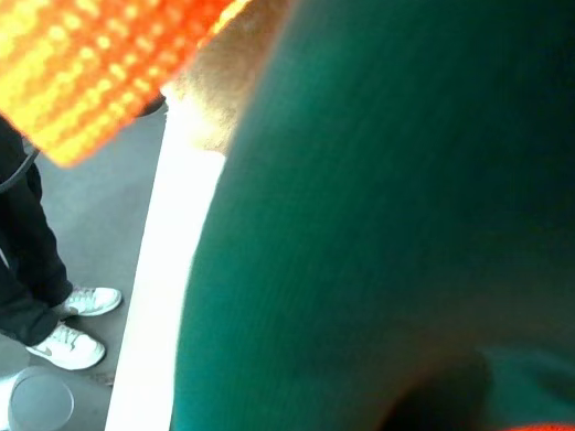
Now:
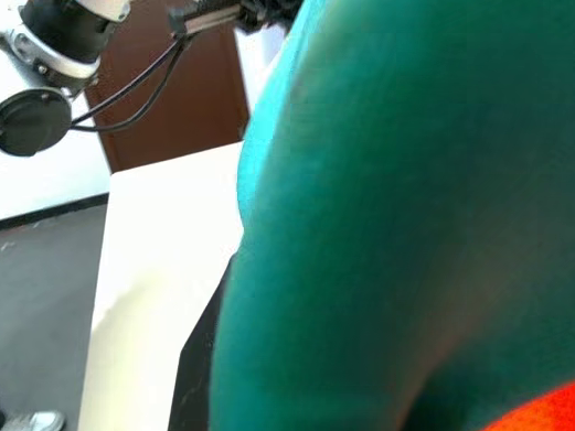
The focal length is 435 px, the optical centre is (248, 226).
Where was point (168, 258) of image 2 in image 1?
hidden
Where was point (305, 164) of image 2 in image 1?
moved
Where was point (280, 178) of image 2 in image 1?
moved
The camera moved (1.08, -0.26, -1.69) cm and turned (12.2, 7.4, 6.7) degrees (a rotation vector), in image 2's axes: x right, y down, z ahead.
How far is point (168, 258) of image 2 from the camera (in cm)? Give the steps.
In image 1: hidden, so can't triangulate
Depth ~ 57.5 cm
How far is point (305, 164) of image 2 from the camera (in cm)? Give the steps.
In image 1: it moved, so can't triangulate
Depth ~ 4.9 cm
